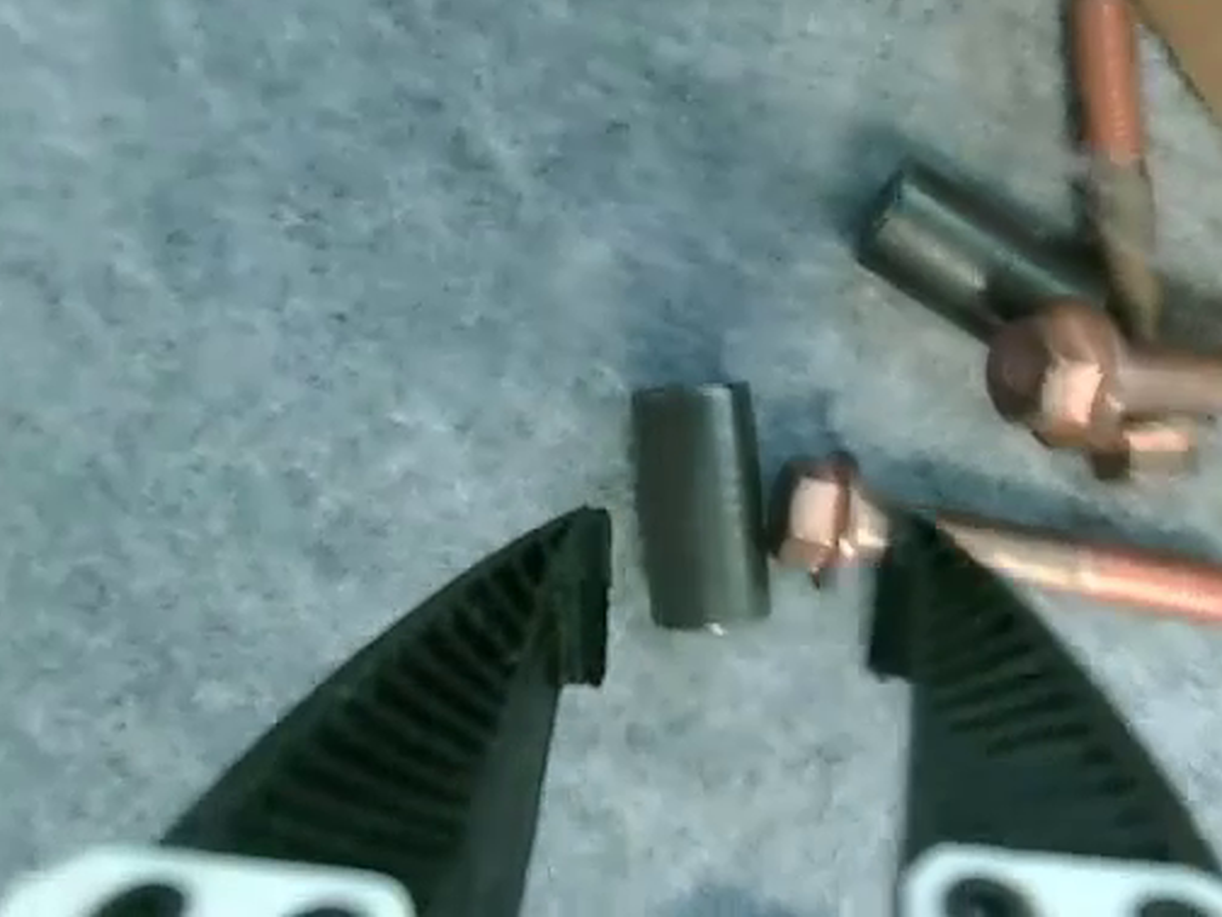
physical length of the loose sleeve (centimetres) = 3.4
the loose sleeve real width (centimetres) = 1.8
the desk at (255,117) depth estimate (centimetres) = 16.3
